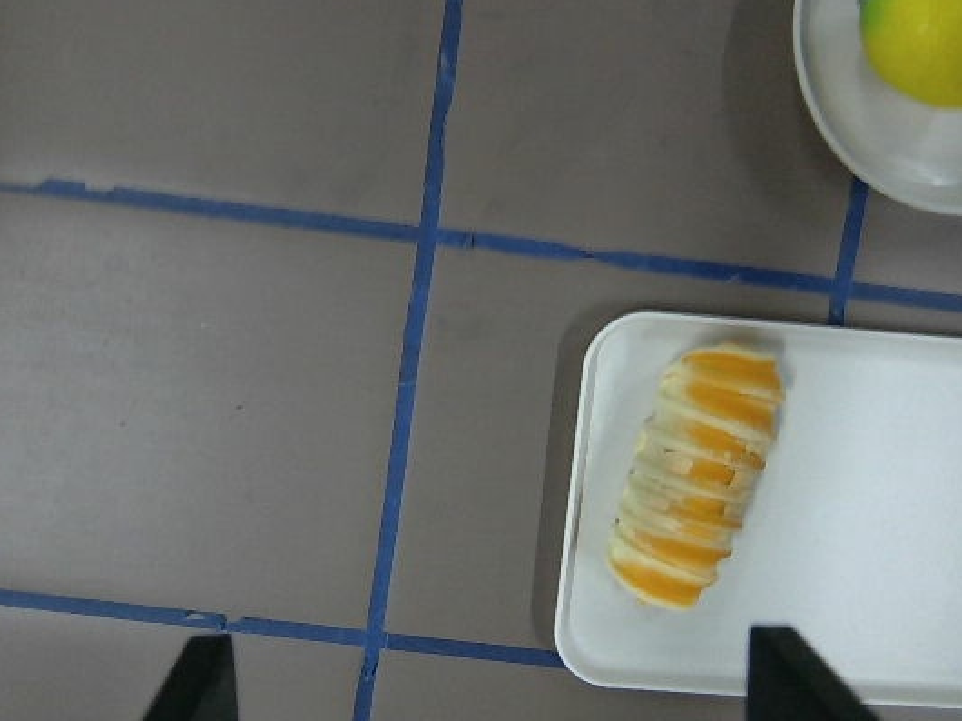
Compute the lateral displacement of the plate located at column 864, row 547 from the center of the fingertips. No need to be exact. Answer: right by 25 cm
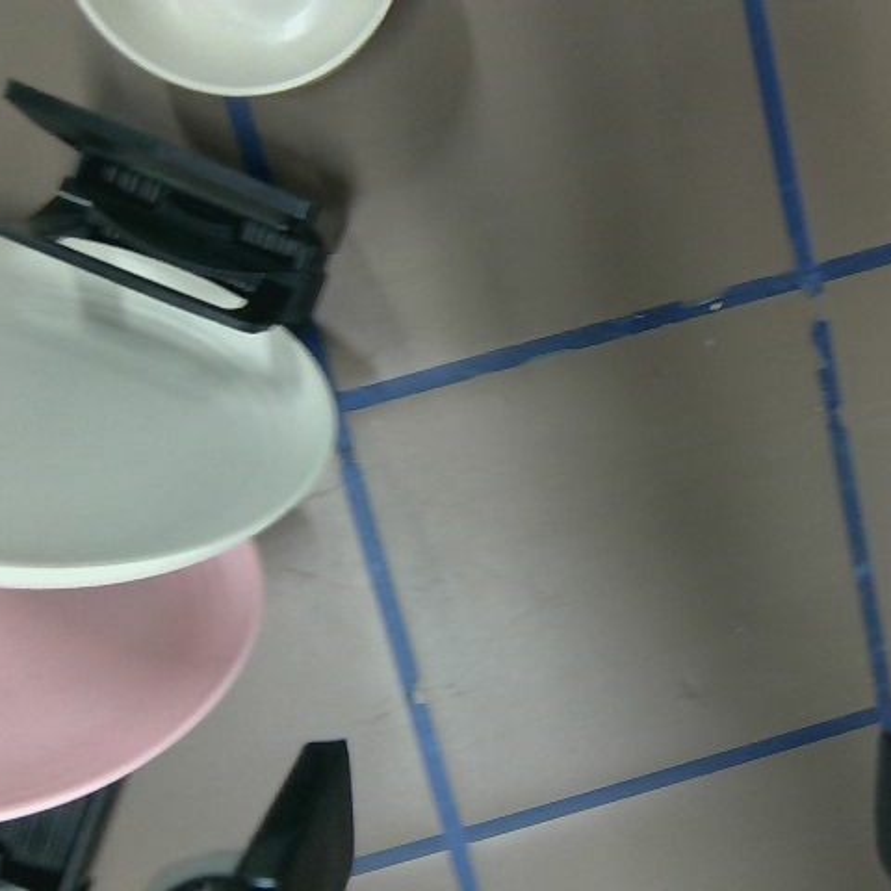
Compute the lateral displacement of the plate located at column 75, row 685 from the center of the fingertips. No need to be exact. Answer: left by 19 cm
